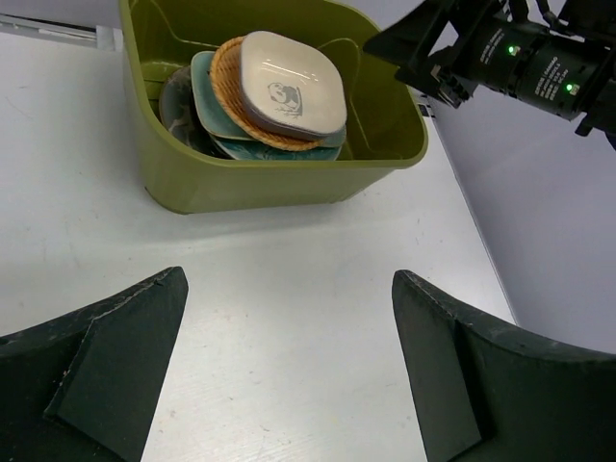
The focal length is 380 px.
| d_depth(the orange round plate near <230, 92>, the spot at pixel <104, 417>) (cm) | 36 |
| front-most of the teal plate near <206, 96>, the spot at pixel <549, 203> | teal plate near <206, 96> |
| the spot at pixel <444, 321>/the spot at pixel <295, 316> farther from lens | spot at pixel <295, 316> |
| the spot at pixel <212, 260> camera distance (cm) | 49 |
